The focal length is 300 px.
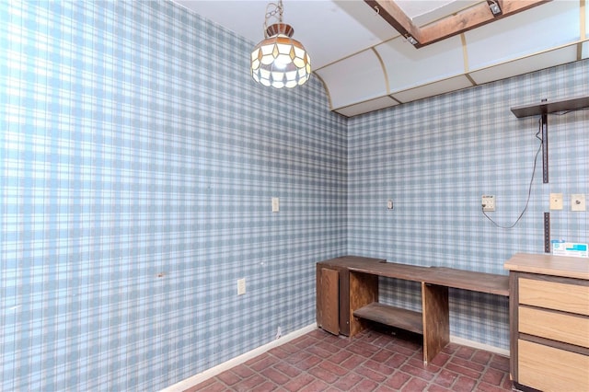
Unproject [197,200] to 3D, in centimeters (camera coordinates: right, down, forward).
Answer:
(-71, 3, 218)

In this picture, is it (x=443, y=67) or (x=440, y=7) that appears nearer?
(x=440, y=7)

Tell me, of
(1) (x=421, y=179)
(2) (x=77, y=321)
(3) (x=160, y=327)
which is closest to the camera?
(2) (x=77, y=321)

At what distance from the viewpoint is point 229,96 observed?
2398 mm

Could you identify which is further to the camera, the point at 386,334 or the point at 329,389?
the point at 386,334

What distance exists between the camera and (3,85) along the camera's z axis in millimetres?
1449

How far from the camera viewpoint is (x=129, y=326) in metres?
1.83

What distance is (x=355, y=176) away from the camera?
3.55 m

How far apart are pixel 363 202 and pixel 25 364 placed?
3.02 meters

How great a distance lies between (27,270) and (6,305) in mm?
167

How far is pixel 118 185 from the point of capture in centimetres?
181

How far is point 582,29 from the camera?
197cm

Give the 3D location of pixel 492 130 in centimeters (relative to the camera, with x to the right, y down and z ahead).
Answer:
(174, -58, 261)

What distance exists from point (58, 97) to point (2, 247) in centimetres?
81

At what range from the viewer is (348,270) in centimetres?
283

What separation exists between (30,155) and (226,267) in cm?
140

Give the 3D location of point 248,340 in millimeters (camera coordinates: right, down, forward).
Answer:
(-388, 1203, 2482)

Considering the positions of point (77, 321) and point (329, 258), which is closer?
point (77, 321)

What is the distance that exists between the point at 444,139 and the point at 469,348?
6.28 ft

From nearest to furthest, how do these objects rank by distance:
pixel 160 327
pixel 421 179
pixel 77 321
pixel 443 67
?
1. pixel 77 321
2. pixel 160 327
3. pixel 443 67
4. pixel 421 179

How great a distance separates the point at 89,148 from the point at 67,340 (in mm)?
1061

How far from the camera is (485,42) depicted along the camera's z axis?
2285mm

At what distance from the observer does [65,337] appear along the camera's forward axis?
160cm
